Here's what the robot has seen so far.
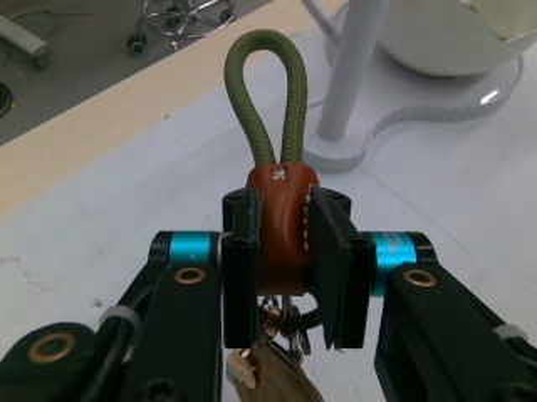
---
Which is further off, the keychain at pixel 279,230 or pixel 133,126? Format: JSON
{"estimate": "pixel 133,126"}
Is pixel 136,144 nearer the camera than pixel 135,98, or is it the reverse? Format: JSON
{"estimate": "pixel 136,144"}
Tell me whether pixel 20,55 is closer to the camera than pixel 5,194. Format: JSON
{"estimate": false}
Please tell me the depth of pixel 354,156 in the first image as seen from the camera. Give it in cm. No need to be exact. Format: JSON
{"estimate_cm": 26}
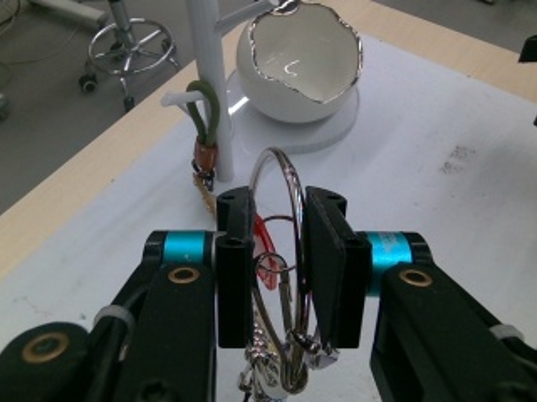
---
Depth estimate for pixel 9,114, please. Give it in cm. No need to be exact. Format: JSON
{"estimate_cm": 128}
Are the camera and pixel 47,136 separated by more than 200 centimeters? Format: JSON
{"estimate": false}
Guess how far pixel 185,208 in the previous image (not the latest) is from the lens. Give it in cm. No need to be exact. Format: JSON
{"estimate_cm": 24}
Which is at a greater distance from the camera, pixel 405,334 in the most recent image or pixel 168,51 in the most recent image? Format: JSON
{"estimate": "pixel 168,51 in the most recent image"}
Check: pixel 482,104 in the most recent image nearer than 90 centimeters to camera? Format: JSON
{"estimate": true}
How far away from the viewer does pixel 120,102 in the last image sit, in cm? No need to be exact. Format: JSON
{"estimate_cm": 133}
